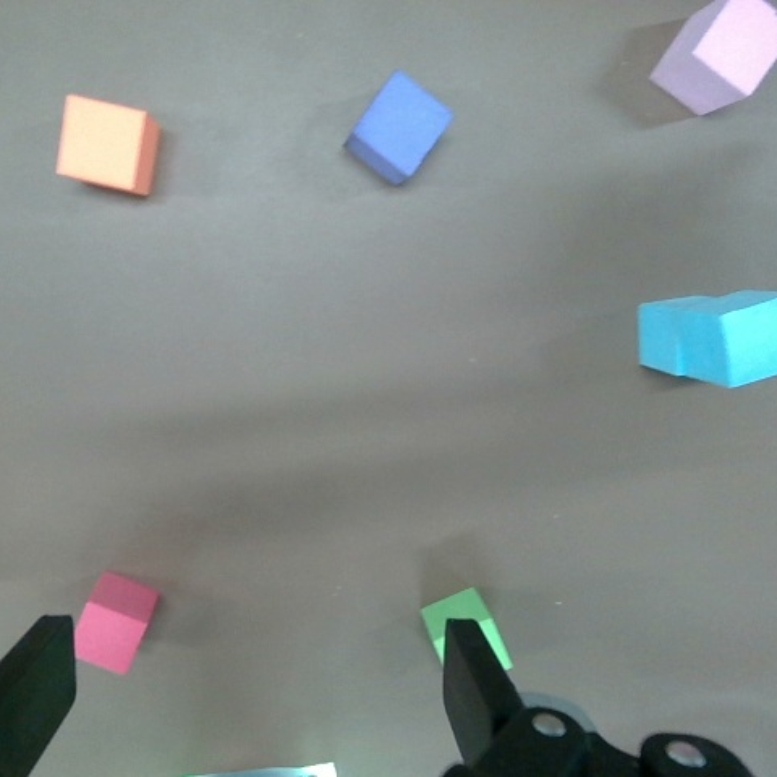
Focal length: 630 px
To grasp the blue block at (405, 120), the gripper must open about 57 millimeters.
